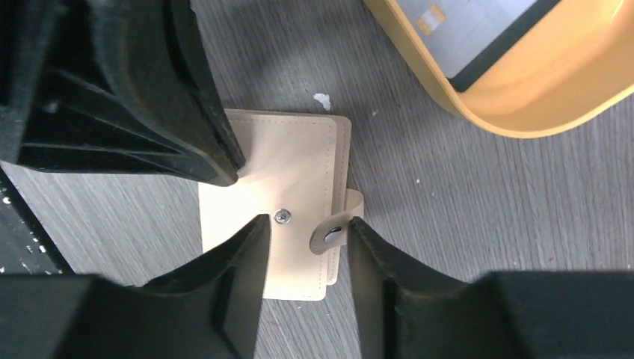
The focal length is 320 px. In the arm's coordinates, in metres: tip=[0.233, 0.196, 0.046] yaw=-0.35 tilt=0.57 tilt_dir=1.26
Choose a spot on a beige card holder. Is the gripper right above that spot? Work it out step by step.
Beige card holder: pixel (296, 145)
Going straight down, the gripper lands at: (307, 210)
Error right in the picture ≈ -0.006 m
Error up in the picture ≈ 0.033 m
Picture right, in the arm's axes = (cos(yaw), sin(yaw)) = (cos(-0.35), sin(-0.35)) = (0.939, -0.343)
Picture up, in the arm's axes = (-sin(yaw), cos(yaw)) = (0.343, 0.939)
Move = error right * picture right + error up * picture up = -0.006 * (0.939, -0.343) + 0.033 * (0.343, 0.939) = (0.006, 0.033) m
New position = tip + move = (0.233, 0.196) + (0.006, 0.033) = (0.239, 0.229) m
Length of the move = sqrt(0.006^2 + 0.033^2) = 0.034 m
Lined up (within 0.02 m)? 0.034 >= 0.02, so no
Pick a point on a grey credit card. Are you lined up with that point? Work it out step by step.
Grey credit card: pixel (469, 30)
Going straight down, the gripper lands at: (307, 210)
Error right in the picture ≈ 0.073 m
Error up in the picture ≈ 0.084 m
Picture right, in the arm's axes = (cos(yaw), sin(yaw)) = (cos(-0.35), sin(-0.35)) = (0.939, -0.343)
Picture up, in the arm's axes = (-sin(yaw), cos(yaw)) = (0.343, 0.939)
Move = error right * picture right + error up * picture up = 0.073 * (0.939, -0.343) + 0.084 * (0.343, 0.939) = (0.097, 0.054) m
New position = tip + move = (0.233, 0.196) + (0.097, 0.054) = (0.330, 0.250) m
Length of the move = sqrt(0.097^2 + 0.054^2) = 0.111 m
Lined up (within 0.02 m)? 0.111 >= 0.02, so no
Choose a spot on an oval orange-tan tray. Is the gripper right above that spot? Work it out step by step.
Oval orange-tan tray: pixel (562, 75)
Going straight down, the gripper lands at: (307, 210)
Error right in the picture ≈ 0.118 m
Error up in the picture ≈ 0.065 m
Picture right, in the arm's axes = (cos(yaw), sin(yaw)) = (cos(-0.35), sin(-0.35)) = (0.939, -0.343)
Picture up, in the arm's axes = (-sin(yaw), cos(yaw)) = (0.343, 0.939)
Move = error right * picture right + error up * picture up = 0.118 * (0.939, -0.343) + 0.065 * (0.343, 0.939) = (0.133, 0.021) m
New position = tip + move = (0.233, 0.196) + (0.133, 0.021) = (0.366, 0.217) m
Length of the move = sqrt(0.133^2 + 0.021^2) = 0.135 m
Lined up (within 0.02 m)? 0.135 >= 0.02, so no
